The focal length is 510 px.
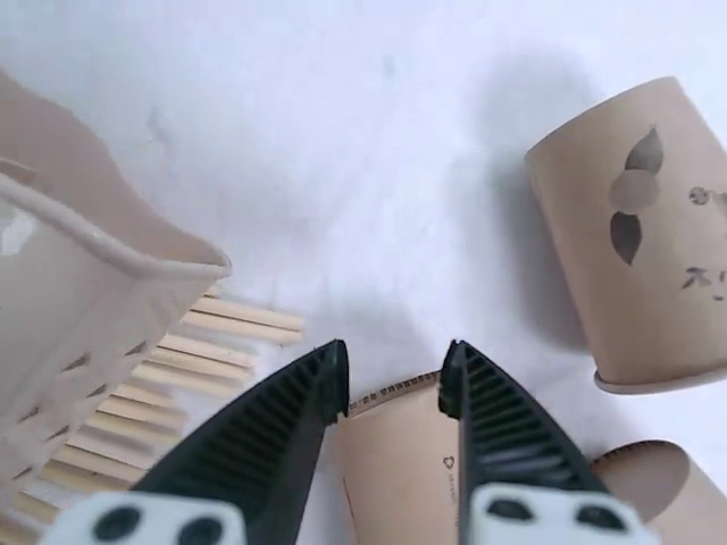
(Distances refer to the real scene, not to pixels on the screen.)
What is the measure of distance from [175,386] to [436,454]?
0.104 m

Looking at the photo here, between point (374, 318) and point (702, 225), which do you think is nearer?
point (702, 225)

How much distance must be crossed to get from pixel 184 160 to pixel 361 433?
0.121 metres

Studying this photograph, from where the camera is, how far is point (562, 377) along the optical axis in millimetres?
206

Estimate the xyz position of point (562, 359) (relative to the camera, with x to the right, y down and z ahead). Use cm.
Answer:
(7.5, 3.5, 20.7)

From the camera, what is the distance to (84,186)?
0.611 ft

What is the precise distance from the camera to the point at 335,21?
7.87 inches

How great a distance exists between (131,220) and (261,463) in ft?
0.434

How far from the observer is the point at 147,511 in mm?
73

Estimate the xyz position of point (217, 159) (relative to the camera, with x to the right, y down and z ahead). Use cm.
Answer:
(-6.0, -4.3, 19.6)

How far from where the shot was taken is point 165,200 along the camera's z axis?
19.4 cm

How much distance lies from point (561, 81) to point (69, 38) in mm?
191

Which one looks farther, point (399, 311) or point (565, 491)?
point (399, 311)

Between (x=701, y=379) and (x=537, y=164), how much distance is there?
8.3 centimetres

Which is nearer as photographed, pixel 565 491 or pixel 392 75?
pixel 565 491

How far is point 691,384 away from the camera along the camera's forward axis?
0.482 ft

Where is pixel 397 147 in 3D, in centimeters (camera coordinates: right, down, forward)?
(0.9, -5.0, 20.2)

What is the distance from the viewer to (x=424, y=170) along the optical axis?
0.203 meters

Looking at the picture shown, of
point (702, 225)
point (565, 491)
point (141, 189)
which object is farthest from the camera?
point (141, 189)

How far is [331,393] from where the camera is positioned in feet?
0.395

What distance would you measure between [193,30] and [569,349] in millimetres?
192

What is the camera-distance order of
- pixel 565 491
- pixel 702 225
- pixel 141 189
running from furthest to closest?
pixel 141 189 → pixel 702 225 → pixel 565 491

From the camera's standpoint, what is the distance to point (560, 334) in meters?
0.207
